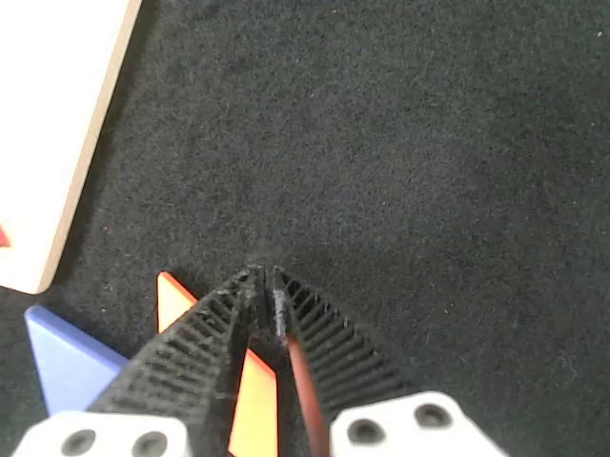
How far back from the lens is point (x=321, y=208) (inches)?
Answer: around 5.6 in
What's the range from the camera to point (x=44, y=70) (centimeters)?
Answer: around 13.0 cm
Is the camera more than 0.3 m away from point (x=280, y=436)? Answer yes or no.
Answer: no
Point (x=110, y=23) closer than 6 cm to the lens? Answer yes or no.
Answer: no
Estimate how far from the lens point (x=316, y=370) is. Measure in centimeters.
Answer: around 9.0 cm
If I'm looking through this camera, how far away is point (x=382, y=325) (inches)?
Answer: around 5.7 in
